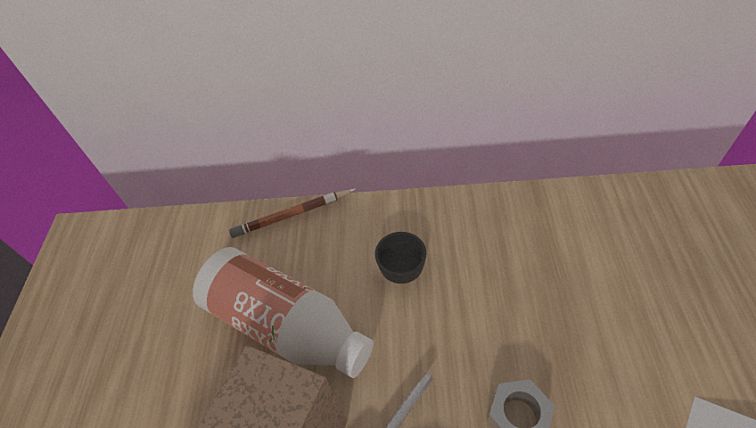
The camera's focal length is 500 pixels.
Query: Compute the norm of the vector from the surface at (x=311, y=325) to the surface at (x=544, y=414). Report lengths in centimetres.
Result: 16.8cm
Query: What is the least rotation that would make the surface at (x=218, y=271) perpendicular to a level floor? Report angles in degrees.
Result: 83°
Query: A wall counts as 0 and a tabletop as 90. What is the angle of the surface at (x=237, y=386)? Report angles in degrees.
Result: 90°
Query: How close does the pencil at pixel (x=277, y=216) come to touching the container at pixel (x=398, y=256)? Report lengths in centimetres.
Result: 7.3cm
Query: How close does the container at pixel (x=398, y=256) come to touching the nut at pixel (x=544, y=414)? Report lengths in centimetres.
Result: 10.8cm
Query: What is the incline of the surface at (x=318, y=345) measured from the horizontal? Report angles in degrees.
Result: 44°
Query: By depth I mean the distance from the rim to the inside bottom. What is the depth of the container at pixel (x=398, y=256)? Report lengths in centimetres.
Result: 1.4cm
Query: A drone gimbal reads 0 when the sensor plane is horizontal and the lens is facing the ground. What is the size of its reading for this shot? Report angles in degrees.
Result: 37°
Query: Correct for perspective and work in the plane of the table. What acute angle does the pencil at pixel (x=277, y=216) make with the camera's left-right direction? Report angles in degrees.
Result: 22°
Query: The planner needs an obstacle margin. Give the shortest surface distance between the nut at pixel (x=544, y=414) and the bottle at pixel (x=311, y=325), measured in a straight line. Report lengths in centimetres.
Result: 9.3cm
